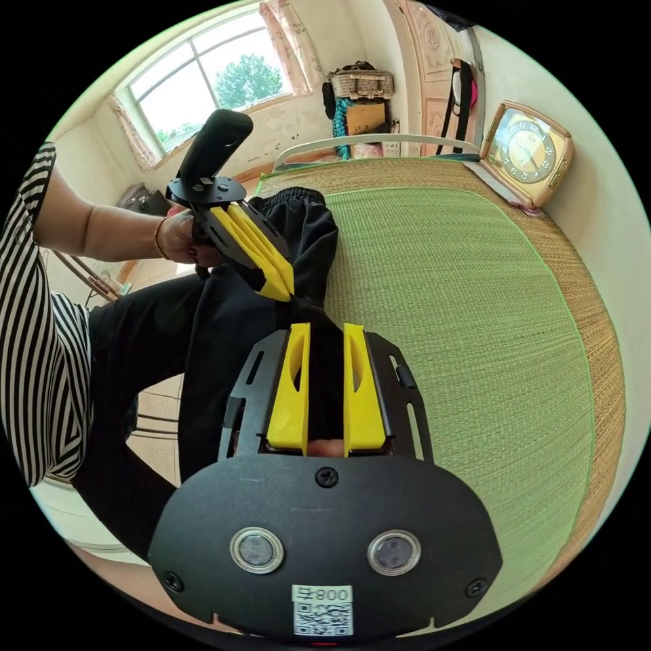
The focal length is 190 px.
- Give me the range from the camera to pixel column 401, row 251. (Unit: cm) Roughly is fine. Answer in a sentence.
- The estimated depth of pixel column 401, row 251 from the camera is 34 centimeters.
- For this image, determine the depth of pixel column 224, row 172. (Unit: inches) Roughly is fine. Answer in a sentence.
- The depth of pixel column 224, row 172 is 85 inches.
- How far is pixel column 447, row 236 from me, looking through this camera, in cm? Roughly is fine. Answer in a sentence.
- The depth of pixel column 447, row 236 is 33 centimeters.
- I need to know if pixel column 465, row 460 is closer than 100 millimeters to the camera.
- no
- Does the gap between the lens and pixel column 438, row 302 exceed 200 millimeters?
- yes
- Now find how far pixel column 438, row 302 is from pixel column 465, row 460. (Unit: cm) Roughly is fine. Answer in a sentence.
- A string stretched from pixel column 465, row 460 to pixel column 438, row 302 would measure 24 centimeters.
